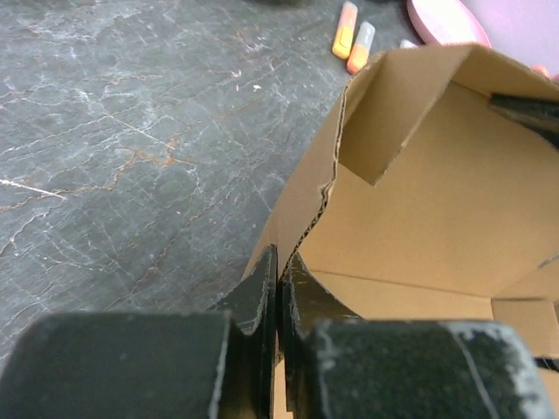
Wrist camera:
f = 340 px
Range to the spot at pixel (358, 104)? About 16.5 cm from the camera.
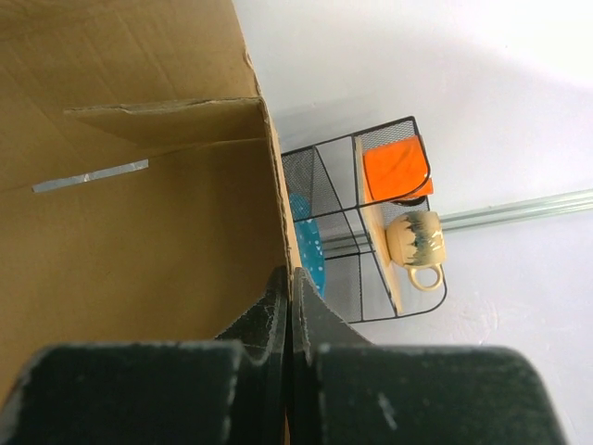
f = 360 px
Range to the spot at pixel (497, 87)? About 56.0 cm from the camera.
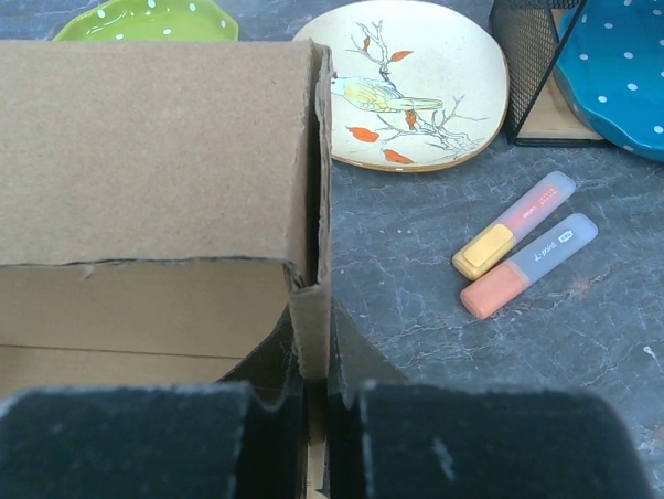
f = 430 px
Range to the spot at pixel (622, 23)? About 38.3 cm from the camera.
